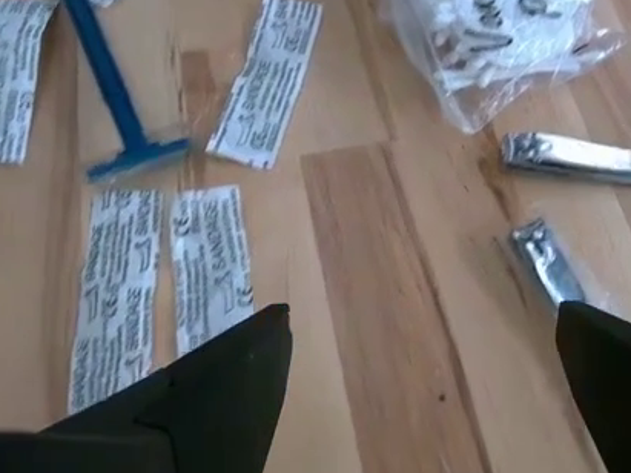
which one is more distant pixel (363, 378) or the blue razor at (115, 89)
blue razor at (115, 89)
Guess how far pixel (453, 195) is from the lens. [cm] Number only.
20.4
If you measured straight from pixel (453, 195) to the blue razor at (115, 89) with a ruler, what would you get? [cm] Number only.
14.4
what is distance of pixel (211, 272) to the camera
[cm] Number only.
19.7
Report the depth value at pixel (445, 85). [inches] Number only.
8.3
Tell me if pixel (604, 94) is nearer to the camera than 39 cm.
Yes
